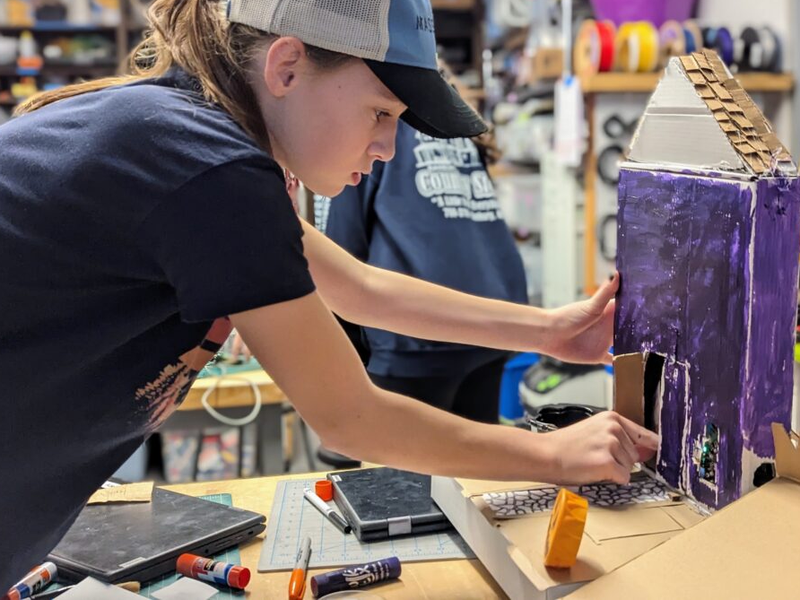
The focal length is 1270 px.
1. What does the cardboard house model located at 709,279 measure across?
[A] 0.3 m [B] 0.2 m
B
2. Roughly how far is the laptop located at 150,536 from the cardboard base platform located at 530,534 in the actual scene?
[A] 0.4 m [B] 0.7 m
A
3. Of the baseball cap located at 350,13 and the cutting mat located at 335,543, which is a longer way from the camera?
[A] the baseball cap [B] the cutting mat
B
